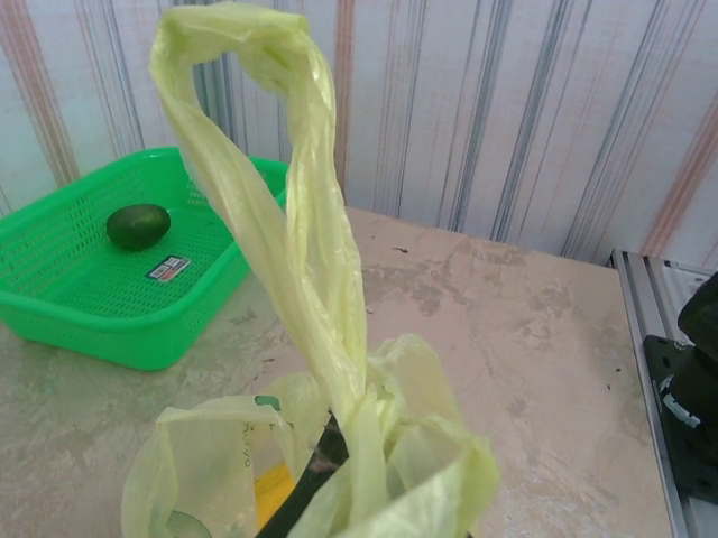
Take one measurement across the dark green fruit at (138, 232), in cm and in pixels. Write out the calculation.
Actual size ≈ 6.2 cm
Opposite edges: (138, 204), (138, 250)
Size in the image = 250 - 204 = 46 px
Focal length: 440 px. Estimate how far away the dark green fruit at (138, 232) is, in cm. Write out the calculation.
Distance from the camera = focal length * actual size / size in the image = 440 * 6.2 / 46 = 59.3 cm
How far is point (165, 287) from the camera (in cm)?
53.7
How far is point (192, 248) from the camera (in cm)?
61.0
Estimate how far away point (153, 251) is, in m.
0.598
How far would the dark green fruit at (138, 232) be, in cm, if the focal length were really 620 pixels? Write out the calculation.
Distance from the camera = focal length * actual size / size in the image = 620 * 6.2 / 46 = 83.6 cm
